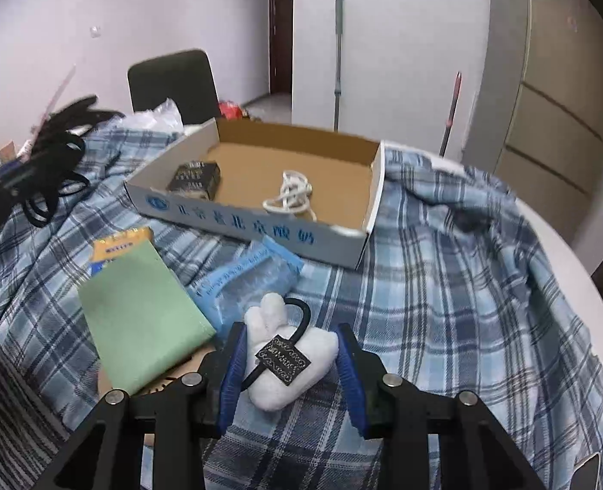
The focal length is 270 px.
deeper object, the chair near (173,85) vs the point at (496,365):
the chair near (173,85)
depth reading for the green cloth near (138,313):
13 cm
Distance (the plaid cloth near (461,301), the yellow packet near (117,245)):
28 cm
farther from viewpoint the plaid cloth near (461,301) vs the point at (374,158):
the point at (374,158)
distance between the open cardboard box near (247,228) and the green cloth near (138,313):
11 cm
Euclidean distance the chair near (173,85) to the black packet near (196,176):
91 cm
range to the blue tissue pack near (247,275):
16 cm
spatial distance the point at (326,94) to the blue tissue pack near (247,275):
133 cm
